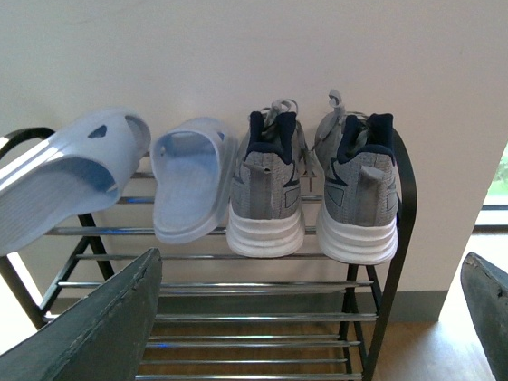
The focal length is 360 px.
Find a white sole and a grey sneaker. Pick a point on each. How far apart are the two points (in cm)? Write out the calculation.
White sole: at (275, 237), depth ≈ 34.7 cm
Grey sneaker: at (353, 144), depth ≈ 32.7 cm
Offset in the image plane ≈ 11.3 cm
Depth offset = 34.7 - 32.7 = 2.0 cm
Total distance = √(offset in the image plane² + depth offset²) = √(11.3² + 2.0²) = 11.5 cm
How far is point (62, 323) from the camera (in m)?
0.07
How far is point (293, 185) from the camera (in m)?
0.34
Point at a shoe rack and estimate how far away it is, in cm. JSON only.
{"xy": [243, 353], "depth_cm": 83.8}
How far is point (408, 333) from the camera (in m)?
0.90
